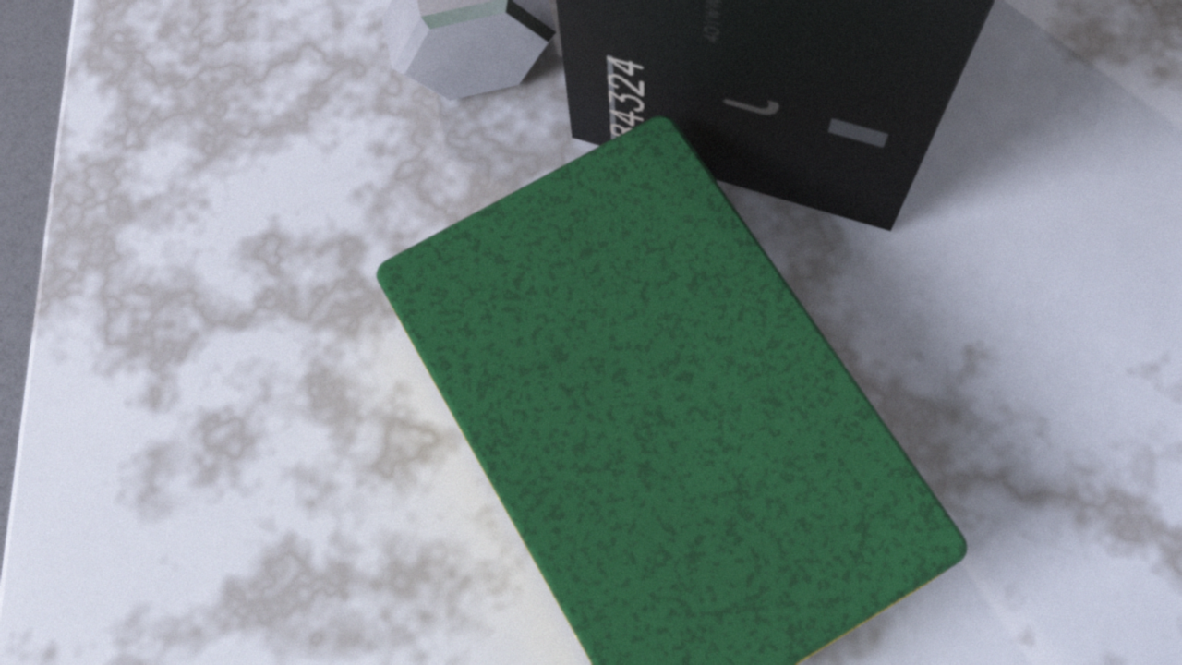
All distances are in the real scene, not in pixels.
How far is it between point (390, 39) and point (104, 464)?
0.349 feet

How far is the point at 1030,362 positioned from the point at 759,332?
6.4 cm

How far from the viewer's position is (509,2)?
0.243m

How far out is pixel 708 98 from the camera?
0.757ft

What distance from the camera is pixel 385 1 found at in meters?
0.281

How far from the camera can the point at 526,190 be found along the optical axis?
230mm

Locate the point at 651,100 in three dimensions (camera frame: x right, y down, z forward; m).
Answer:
(0.012, -0.046, 0.239)

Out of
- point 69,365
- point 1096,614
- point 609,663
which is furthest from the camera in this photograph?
point 69,365

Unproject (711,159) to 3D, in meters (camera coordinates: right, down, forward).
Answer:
(0.025, -0.036, 0.252)

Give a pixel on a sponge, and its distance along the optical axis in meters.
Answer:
(666, 416), 0.213 meters

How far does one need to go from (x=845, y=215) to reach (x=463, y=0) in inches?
3.59

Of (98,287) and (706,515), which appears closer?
(706,515)

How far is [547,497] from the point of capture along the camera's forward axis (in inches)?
8.23

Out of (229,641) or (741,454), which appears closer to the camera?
(741,454)

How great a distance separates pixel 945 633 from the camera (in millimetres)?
226

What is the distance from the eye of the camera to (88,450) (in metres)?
0.246

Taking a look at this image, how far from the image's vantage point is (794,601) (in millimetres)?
201

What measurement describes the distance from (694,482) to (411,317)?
0.060 meters
